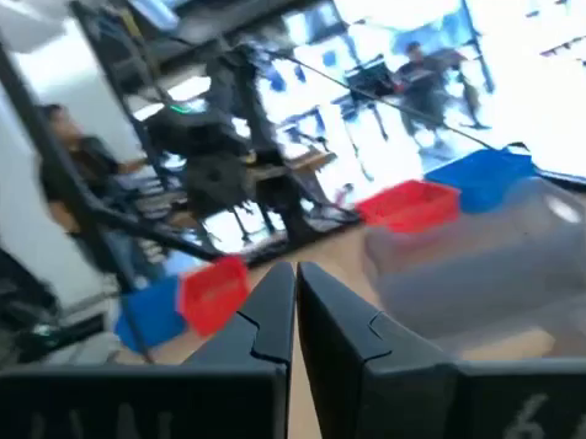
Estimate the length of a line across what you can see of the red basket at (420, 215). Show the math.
True span ≈ 16.4 cm
Edges: (357, 207), (458, 207)
Span in pixels = 458 − 357 = 101 px
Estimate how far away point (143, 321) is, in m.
0.643
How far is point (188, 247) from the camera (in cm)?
77.4
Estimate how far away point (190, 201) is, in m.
0.459
